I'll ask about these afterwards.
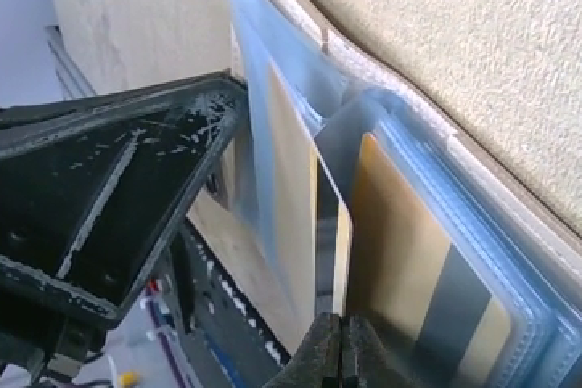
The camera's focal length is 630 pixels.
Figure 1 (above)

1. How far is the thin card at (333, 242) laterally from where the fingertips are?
Maybe 0.2 centimetres to the left.
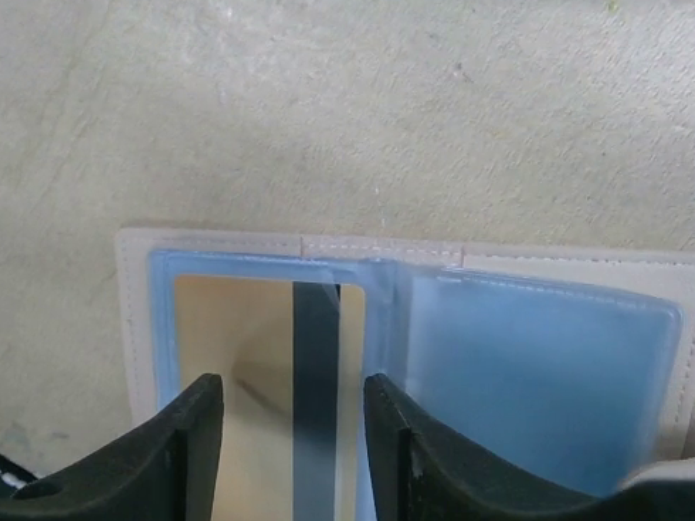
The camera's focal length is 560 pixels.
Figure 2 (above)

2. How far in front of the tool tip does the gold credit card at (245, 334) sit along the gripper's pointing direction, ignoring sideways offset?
2.3 centimetres in the pointing direction.
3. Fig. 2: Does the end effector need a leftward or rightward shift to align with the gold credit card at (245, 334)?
That's left.
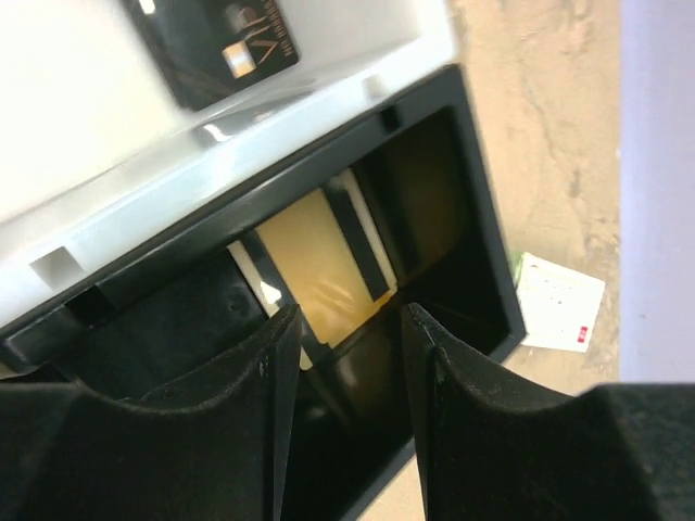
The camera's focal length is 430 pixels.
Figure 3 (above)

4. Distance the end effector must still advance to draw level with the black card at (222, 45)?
8.4 centimetres from the fingertips.
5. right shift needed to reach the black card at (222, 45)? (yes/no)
no
